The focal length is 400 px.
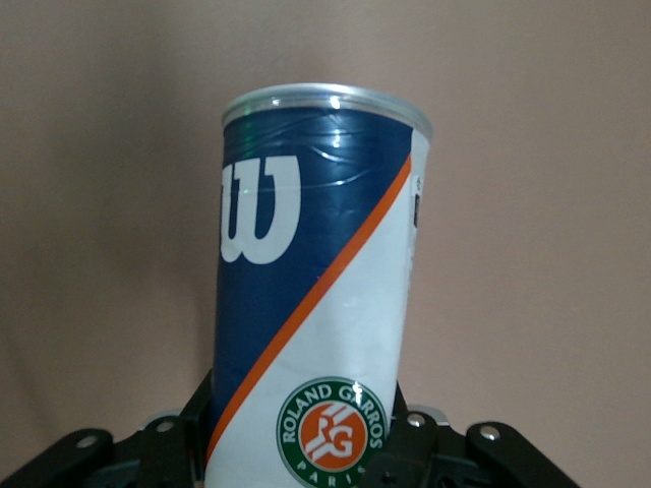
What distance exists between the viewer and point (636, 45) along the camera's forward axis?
0.271m

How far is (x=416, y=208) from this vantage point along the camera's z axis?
0.409 ft

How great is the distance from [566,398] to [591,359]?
2.9 centimetres

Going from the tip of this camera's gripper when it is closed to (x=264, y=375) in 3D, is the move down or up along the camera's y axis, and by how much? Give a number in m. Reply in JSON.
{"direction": "up", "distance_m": 0.023}

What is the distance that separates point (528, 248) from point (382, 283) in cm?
16.8

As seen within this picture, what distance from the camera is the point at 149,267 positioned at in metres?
0.216

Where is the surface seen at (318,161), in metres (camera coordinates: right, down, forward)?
(-0.003, -0.023, 0.108)

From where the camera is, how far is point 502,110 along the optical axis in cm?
25.3

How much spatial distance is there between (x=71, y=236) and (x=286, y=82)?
0.492 feet

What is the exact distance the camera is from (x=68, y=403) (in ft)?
0.665

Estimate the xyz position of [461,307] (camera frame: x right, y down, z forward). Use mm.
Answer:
(79, 37, 233)

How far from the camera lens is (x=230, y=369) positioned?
116 mm

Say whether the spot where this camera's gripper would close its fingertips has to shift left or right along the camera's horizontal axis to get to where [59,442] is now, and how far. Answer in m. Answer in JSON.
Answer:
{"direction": "left", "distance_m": 0.063}

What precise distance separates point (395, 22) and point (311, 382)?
237mm

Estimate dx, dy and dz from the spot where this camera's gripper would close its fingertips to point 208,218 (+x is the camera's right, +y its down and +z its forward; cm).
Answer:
(-5.7, -7.5, 5.9)

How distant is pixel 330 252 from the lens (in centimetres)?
10.9

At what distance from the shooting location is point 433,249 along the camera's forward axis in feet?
0.773

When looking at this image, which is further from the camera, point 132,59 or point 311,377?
point 132,59

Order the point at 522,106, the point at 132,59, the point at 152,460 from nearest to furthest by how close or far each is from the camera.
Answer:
the point at 152,460 → the point at 132,59 → the point at 522,106

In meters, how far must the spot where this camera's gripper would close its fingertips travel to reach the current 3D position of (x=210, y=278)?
0.088

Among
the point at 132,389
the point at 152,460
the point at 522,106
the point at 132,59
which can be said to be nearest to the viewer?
the point at 152,460

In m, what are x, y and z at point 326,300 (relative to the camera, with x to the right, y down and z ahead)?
(-0.001, 0.015, 0.109)

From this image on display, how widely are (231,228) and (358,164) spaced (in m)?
0.042

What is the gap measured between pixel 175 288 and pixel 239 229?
0.119 metres

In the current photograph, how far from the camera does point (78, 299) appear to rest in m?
0.210

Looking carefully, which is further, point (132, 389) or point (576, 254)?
point (576, 254)

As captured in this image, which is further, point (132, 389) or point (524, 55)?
point (524, 55)
